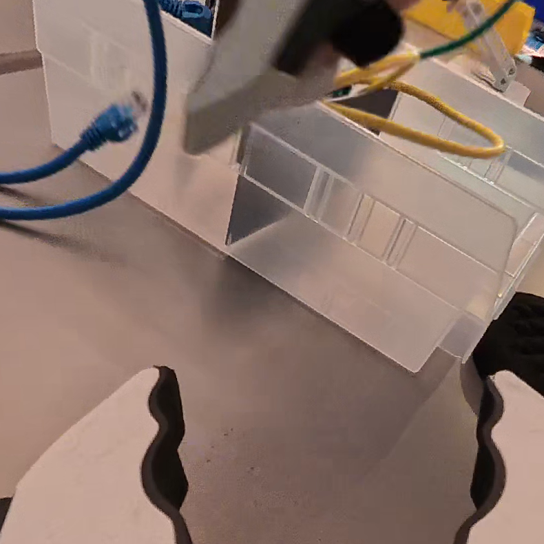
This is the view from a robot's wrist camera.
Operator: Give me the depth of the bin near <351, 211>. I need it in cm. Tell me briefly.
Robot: About 27.5 cm from the camera.
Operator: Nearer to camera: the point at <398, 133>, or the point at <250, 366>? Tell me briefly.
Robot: The point at <250, 366> is closer to the camera.
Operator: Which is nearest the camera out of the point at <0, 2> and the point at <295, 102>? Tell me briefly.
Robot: The point at <295, 102> is closer to the camera.
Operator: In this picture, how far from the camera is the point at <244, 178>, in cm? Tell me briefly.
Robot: The point at <244, 178> sits about 30.5 cm away.
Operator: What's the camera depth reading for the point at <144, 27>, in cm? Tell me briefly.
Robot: Approximately 30.5 cm.
